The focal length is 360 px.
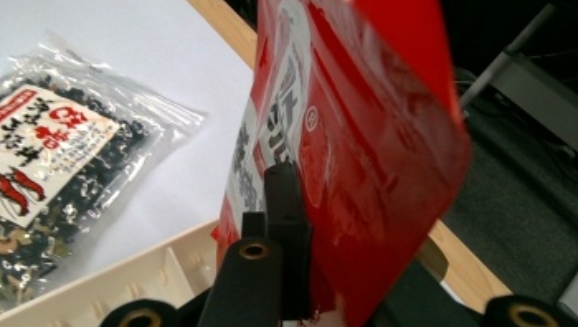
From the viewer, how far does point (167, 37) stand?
449mm

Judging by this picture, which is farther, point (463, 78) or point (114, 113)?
point (463, 78)

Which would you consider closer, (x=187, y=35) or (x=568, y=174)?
(x=187, y=35)

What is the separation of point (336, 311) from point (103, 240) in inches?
10.32

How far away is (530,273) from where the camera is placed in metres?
1.31

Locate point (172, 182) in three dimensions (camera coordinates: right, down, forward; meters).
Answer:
(-0.108, 0.018, 0.327)

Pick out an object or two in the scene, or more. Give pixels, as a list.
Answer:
- red packet (354, 134)

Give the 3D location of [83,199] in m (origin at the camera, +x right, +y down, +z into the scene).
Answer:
(-0.163, 0.028, 0.274)

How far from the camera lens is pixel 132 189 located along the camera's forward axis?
12.16 inches

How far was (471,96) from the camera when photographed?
1.53 meters

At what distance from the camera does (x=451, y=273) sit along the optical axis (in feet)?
1.24

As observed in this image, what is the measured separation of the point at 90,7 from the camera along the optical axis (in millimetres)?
440

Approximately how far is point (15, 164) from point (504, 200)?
1.63m

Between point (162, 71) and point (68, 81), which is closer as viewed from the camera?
point (68, 81)

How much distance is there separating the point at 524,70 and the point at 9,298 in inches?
64.27

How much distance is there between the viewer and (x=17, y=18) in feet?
1.28

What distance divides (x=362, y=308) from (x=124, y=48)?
43.9 centimetres

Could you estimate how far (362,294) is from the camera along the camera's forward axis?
0.206ft
